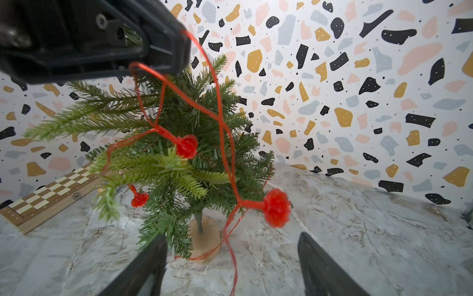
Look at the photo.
**Relative to where the hand is now, is the tree left or right?**
Left.

**Determine if the end effector, advanced 30 millimetres along its pointing direction, would still be short of the tree.**
Yes.

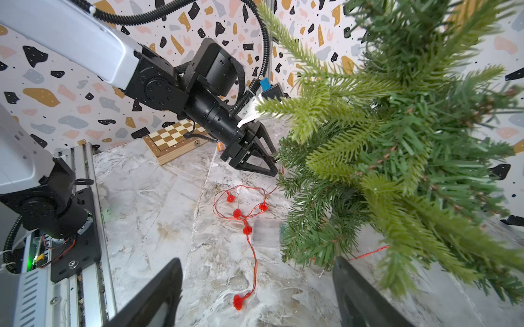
**Relative to where the hand is now, is the tree left or right?**
Right.

**Determine if the end effector, advanced 120 millimetres along its pointing direction, would still be short of the tree.**
No.

